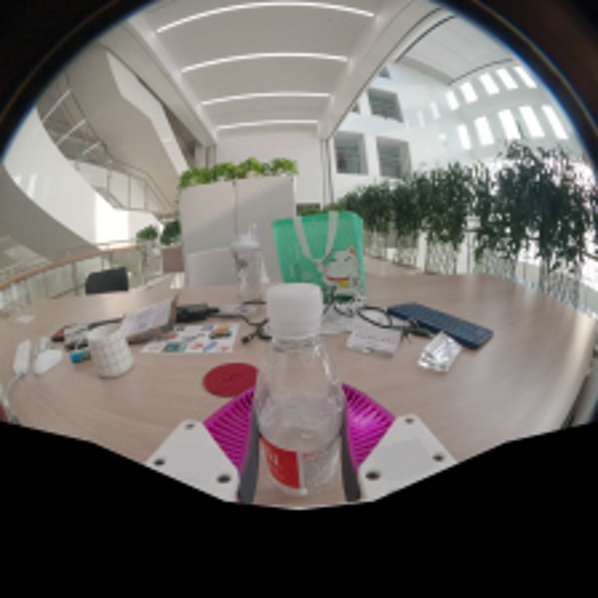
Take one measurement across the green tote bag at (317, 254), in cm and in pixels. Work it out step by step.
Real size ~ 24.2 cm
Opposite edges: (277, 257), (362, 252)
Size in the image = sqrt((362 - 277)**2 + (257 - 252)**2) = 85 px
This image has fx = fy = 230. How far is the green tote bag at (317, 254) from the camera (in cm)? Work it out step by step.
Distance = focal length * real size / size in the image = 230 * 24.2 / 85 = 65.5 cm
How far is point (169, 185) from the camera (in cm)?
518.0
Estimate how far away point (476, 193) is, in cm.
177.9
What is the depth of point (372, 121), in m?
5.108
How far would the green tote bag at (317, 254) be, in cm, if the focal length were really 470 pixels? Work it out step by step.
Distance = focal length * real size / size in the image = 470 * 24.2 / 85 = 133.8 cm
